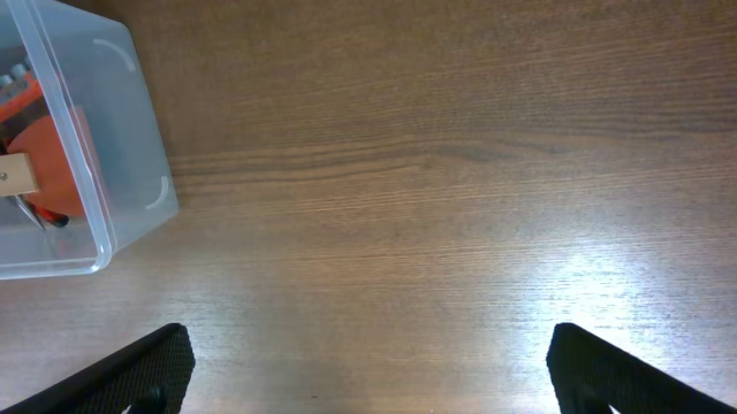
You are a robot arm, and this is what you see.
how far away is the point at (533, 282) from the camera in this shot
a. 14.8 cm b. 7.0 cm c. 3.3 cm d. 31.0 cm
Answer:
d. 31.0 cm
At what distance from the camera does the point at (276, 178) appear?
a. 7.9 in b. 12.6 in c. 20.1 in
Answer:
b. 12.6 in
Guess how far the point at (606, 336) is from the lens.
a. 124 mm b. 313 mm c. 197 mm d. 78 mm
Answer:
b. 313 mm
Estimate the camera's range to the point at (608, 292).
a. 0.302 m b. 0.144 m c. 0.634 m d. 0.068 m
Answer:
a. 0.302 m
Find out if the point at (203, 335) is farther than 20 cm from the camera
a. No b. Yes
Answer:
b. Yes
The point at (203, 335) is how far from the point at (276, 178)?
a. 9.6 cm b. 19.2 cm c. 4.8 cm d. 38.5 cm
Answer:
b. 19.2 cm
